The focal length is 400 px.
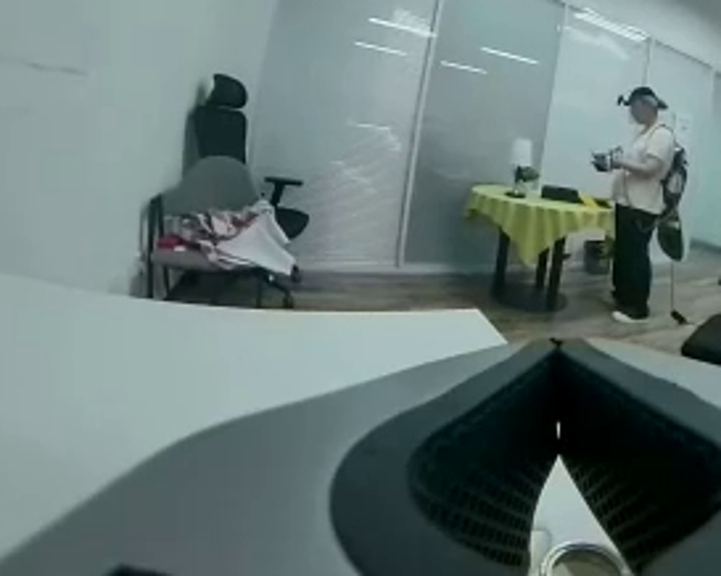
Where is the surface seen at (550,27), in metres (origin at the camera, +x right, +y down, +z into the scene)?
(1.317, -1.956, 2.344)

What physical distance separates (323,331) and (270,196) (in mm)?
2199

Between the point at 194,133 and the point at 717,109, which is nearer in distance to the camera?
the point at 194,133

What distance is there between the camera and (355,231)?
282.9 centimetres

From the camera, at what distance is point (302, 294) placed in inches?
100.54

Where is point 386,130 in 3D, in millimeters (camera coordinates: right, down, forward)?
(127, -1023, 2593)

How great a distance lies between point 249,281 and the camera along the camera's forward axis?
247.2 cm

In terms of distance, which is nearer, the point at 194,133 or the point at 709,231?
the point at 194,133

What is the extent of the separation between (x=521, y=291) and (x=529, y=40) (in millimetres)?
1906

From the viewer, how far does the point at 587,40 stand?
239.1cm

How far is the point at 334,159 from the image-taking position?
8.651 feet

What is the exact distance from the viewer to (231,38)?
224.2cm

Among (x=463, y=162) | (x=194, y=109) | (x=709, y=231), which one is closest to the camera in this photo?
(x=194, y=109)

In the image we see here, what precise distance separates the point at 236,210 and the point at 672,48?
12.692ft

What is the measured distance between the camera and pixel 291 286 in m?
2.636

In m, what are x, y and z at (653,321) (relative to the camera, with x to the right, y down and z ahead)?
(1.813, 0.345, 2.187)

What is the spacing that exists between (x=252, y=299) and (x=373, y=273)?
91.7cm

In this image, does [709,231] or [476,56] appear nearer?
[476,56]

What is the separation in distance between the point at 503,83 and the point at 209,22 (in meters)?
1.952

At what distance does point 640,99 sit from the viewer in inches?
70.82

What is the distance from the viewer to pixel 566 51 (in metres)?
2.420

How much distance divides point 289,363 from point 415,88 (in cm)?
243.5

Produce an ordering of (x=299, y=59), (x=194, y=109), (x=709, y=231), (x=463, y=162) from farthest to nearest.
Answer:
1. (x=709, y=231)
2. (x=463, y=162)
3. (x=299, y=59)
4. (x=194, y=109)
